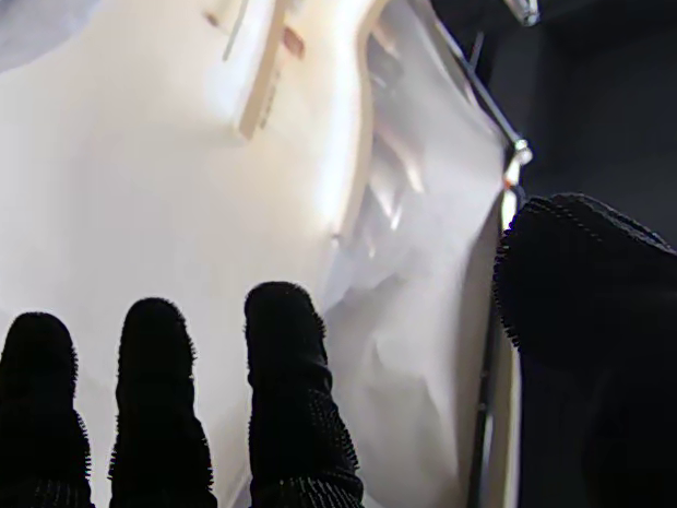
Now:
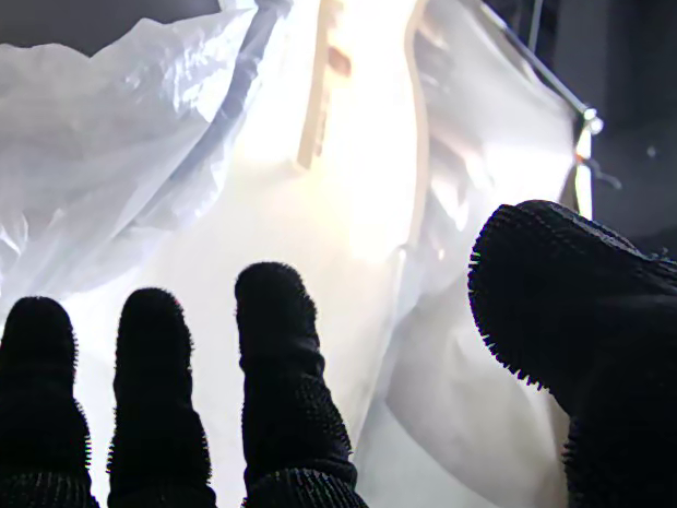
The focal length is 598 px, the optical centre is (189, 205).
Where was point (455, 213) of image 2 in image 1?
[391, 213]
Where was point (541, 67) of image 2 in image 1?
[482, 92]
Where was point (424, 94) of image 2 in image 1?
[371, 92]
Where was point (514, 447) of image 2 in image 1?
[420, 459]
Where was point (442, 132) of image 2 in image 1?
[386, 132]
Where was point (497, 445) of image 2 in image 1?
[404, 455]
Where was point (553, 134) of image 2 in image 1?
[486, 157]
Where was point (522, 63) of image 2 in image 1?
[465, 86]
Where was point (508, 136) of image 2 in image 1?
[446, 149]
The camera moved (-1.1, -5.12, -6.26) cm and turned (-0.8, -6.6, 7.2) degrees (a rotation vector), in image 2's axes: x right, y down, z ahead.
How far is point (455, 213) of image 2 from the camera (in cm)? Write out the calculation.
In image 1: (391, 213)
Lens distortion: small
With the camera's turn undone = (391, 213) rotated by (0.8, 6.6, -7.2) degrees = (470, 174)
Parallax in y = 174 - 213 = -39 px
Pixels from centre = 174 - 205 = -31 px
Depth = (focal length * move down - pixels from centre * move ahead) / parallax = (598 * (-5.12) - (-31) * (-6.26)) / (-39) = (-3061.76 - 194.06) / (-39) = -3255.82 / (-39) = 83.5 cm
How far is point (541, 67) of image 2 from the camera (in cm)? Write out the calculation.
In image 1: (482, 92)
Lens distortion: small
With the camera's turn undone = (482, 92) rotated by (0.8, 6.6, -7.2) degrees = (555, 33)
Parallax in y = 33 - 67 = -34 px
Pixels from centre = 33 - 205 = -172 px
Depth = (focal length * move down - pixels from centre * move ahead) / parallax = (598 * (-5.12) - (-172) * (-6.26)) / (-34) = (-3061.76 - 1076.72) / (-34) = -4138.48 / (-34) = 121.7 cm
